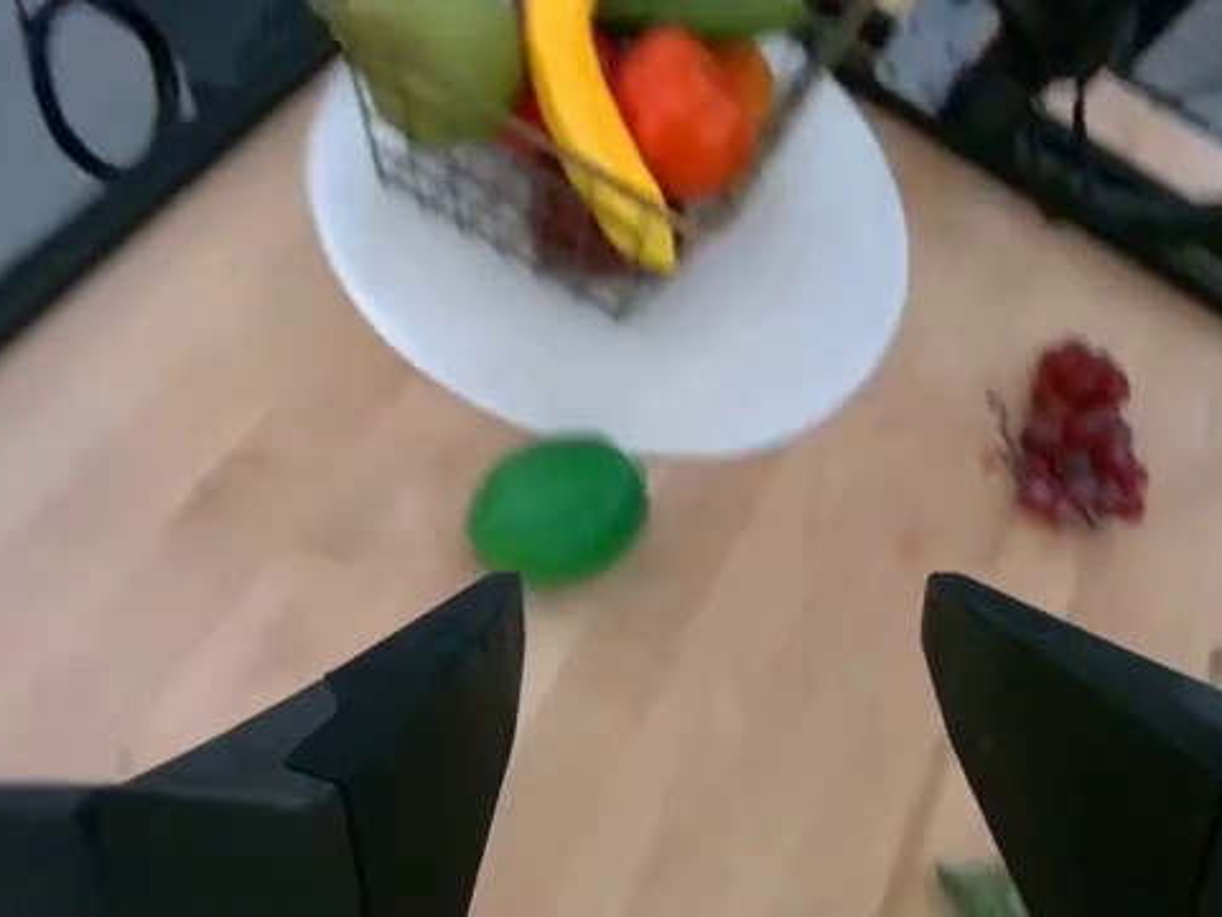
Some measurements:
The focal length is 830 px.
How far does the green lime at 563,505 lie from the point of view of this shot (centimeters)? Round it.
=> Its depth is about 36 centimeters.
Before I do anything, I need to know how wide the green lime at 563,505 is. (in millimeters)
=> Approximately 80 millimeters.
